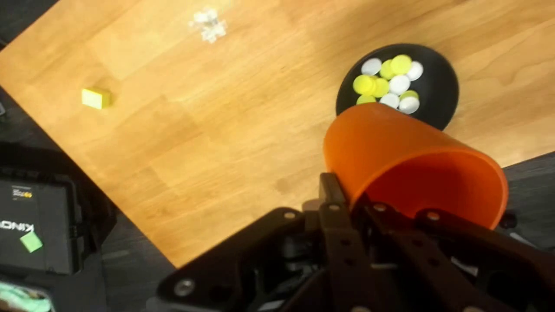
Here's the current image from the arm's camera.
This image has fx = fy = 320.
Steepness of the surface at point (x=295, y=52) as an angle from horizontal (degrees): 0 degrees
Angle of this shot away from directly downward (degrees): 32 degrees
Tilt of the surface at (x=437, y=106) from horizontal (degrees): 65 degrees
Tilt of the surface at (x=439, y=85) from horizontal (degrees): 65 degrees
